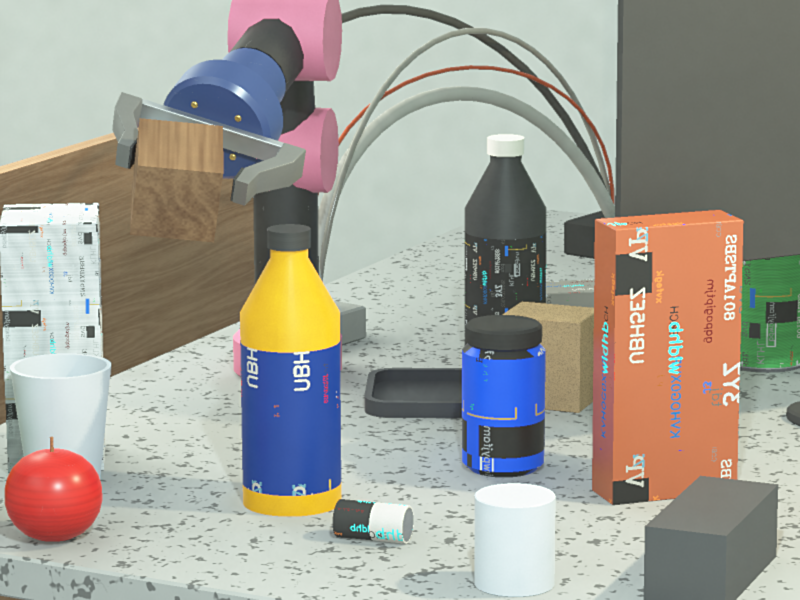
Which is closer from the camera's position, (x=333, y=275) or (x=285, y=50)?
(x=285, y=50)

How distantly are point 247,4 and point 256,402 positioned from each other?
35.3 cm

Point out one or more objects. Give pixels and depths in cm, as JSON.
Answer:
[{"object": "bottle", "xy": [290, 384], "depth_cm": 208.8}]

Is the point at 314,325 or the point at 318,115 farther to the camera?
the point at 318,115

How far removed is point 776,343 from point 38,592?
734 mm

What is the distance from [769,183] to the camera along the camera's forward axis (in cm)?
220.8

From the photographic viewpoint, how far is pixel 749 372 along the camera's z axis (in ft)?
8.17

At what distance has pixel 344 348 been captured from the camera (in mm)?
2575

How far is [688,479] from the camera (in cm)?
214.7

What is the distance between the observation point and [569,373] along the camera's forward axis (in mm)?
2366

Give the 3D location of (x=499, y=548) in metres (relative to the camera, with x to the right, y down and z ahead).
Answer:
(0.064, 0.159, 1.935)

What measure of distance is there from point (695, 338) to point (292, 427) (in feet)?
0.95

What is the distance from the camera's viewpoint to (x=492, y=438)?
2189 mm

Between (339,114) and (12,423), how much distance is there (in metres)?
3.75

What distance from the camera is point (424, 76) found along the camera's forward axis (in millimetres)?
2707

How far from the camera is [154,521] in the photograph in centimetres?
210.1

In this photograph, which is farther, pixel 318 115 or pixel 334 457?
pixel 318 115

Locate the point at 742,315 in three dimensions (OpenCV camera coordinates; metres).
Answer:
(0.281, 0.013, 2.483)
